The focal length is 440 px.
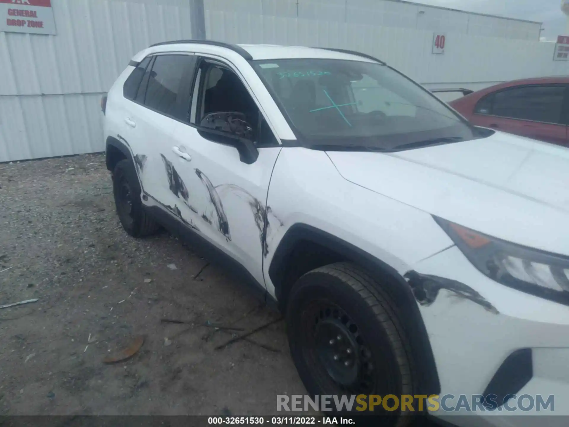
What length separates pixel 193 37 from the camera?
25.7 feet

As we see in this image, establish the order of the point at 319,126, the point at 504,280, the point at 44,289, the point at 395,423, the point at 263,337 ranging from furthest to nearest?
the point at 44,289 → the point at 263,337 → the point at 319,126 → the point at 395,423 → the point at 504,280

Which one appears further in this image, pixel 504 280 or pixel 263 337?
pixel 263 337

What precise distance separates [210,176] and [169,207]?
83 cm

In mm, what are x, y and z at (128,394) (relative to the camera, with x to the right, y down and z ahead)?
(-894, 1039, 2516)

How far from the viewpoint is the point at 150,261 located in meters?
4.12

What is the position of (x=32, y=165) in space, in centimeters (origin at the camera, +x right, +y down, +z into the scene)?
(-428, -82, 745)

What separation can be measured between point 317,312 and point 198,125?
62.9 inches

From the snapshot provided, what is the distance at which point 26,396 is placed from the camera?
2494mm

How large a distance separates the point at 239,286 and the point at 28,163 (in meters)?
5.81

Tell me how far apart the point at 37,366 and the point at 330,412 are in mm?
1855

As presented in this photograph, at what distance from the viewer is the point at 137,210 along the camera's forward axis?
4.18 meters

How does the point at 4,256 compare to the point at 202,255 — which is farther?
the point at 4,256

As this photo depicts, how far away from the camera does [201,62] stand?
3182 millimetres

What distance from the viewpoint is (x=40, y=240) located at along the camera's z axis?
451 centimetres

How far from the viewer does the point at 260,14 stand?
991 cm

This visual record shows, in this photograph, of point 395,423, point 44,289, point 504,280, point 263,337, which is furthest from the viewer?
point 44,289

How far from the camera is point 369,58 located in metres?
3.49

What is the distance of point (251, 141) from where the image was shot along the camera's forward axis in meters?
2.49

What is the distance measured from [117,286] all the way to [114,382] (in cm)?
122

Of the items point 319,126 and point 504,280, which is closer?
point 504,280

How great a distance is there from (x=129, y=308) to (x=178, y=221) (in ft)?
2.51

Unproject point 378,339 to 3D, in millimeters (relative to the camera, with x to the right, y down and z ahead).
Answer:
(384, 515, 1793)
